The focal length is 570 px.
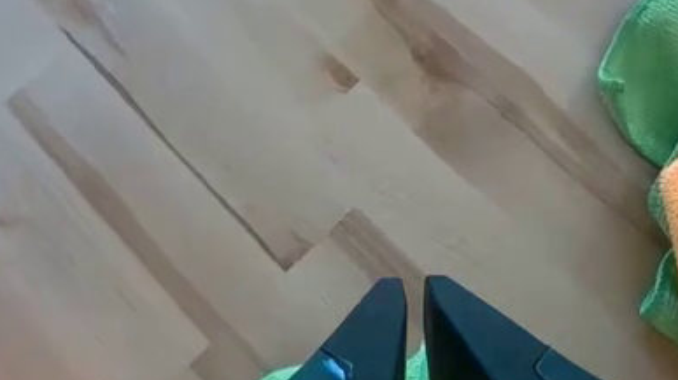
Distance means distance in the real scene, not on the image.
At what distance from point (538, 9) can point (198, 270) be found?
0.205 meters

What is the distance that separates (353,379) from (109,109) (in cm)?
24.8

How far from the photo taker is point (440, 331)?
89 millimetres

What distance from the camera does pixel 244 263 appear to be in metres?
0.256

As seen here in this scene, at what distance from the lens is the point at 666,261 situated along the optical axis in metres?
0.234

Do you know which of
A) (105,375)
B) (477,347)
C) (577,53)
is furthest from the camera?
(577,53)

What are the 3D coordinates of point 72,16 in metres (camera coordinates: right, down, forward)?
(-0.132, -0.086, 0.293)

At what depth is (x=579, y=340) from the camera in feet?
0.780

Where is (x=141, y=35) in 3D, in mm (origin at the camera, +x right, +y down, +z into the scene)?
(-97, -76, 287)

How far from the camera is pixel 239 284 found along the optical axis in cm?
25.4

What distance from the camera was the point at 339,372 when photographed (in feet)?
0.221

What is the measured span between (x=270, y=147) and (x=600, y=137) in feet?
0.506

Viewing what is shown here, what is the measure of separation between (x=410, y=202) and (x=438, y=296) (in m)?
0.165

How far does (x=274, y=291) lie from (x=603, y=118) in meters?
0.173

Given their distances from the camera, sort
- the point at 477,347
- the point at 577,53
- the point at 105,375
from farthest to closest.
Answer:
the point at 577,53
the point at 105,375
the point at 477,347

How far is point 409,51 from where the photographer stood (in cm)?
27.6

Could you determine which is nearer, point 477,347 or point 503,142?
point 477,347

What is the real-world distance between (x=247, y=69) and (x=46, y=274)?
0.131m

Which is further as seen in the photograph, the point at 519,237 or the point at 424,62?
the point at 424,62

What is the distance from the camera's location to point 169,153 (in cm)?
27.1

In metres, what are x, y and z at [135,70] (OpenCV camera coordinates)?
(-0.098, -0.057, 0.283)

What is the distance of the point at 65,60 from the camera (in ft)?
0.941

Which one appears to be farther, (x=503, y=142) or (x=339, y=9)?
(x=339, y=9)
